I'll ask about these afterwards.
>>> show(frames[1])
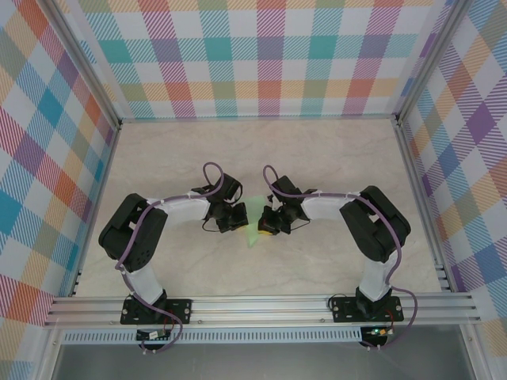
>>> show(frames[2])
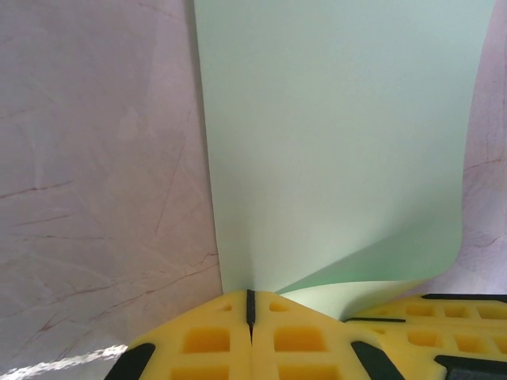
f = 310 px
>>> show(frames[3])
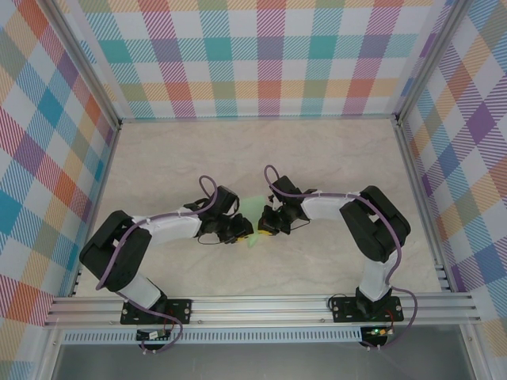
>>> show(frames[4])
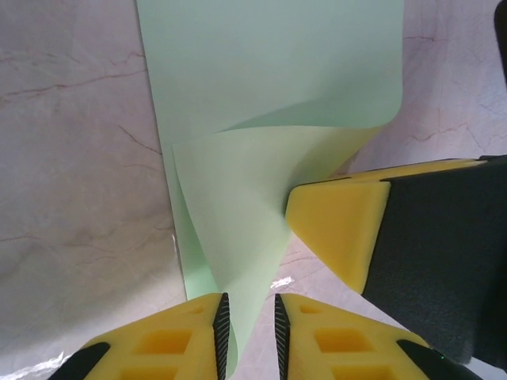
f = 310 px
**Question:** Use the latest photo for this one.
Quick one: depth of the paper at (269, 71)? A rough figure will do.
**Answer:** 94 mm.

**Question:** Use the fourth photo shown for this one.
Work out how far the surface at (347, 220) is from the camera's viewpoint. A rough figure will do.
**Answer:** 95 mm.

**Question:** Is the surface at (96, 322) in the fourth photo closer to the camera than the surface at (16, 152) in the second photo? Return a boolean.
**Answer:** False

